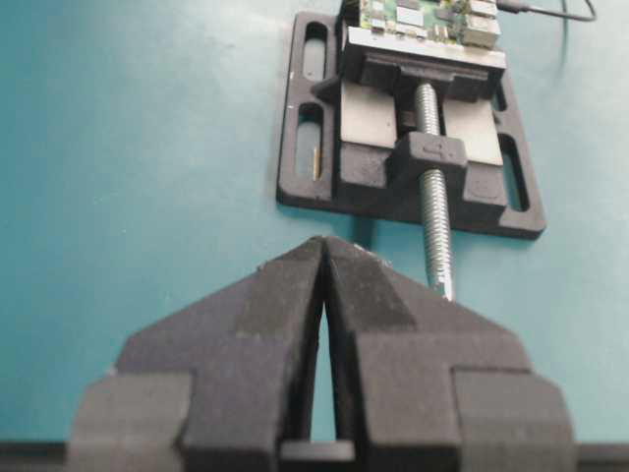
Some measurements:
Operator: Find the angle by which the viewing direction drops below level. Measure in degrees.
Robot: 50°
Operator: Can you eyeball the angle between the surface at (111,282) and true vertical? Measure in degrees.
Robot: 90°
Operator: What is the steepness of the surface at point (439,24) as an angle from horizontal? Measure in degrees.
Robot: 2°
